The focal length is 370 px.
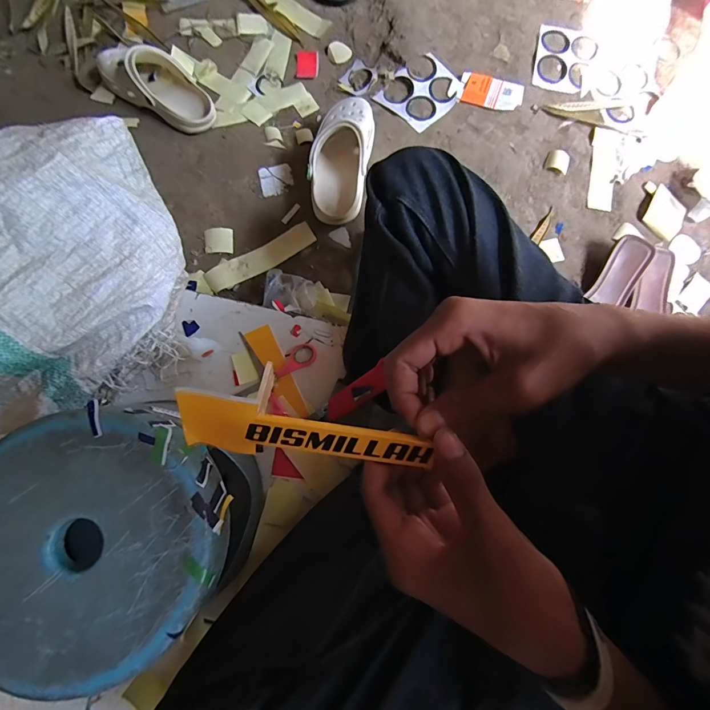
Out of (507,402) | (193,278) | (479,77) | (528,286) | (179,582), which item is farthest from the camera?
(479,77)

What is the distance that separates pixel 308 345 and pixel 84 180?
308 millimetres

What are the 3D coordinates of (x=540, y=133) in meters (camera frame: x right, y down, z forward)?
(0.346, -0.412, 0.685)

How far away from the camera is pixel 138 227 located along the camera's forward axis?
436mm

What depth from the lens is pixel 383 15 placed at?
29.09 inches

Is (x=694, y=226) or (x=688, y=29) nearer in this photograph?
(x=694, y=226)

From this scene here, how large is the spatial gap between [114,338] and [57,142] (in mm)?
209

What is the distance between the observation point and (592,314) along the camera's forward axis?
0.217 m

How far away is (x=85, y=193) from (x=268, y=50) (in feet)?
1.952

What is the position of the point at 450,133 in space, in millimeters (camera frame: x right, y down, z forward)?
(177, -413, 684)

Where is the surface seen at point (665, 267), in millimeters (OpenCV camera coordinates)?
(528, -148, 626)

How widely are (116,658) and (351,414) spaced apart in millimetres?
297

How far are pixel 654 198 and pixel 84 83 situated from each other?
43.71 inches

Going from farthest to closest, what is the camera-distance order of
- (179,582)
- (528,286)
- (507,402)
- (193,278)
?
(193,278) → (528,286) → (179,582) → (507,402)

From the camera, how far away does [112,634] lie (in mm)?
296

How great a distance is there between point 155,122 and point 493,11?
0.701 meters

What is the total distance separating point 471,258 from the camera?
0.405 m

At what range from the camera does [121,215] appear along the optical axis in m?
0.426

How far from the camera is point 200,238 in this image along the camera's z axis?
651 millimetres

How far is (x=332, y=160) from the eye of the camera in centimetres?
66.3

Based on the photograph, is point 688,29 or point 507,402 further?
point 688,29

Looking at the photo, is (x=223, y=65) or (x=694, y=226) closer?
(x=694, y=226)

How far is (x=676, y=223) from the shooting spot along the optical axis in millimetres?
662
